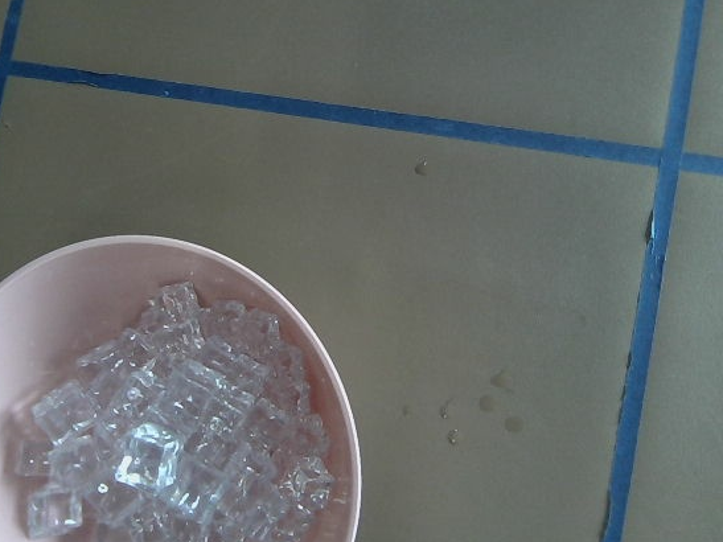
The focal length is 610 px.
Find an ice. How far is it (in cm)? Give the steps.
Pixel: (54, 508)
Edge pixels: (28, 512), (81, 512)
Size in pixels = 81 - 28 = 53 px
Real size ~ 2.8 cm
Distance = focal length * real size / size in pixels = 610 * 2.8 / 53 = 32.2 cm
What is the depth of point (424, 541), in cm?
33.3
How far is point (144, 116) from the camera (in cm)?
37.7
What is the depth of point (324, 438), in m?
0.308
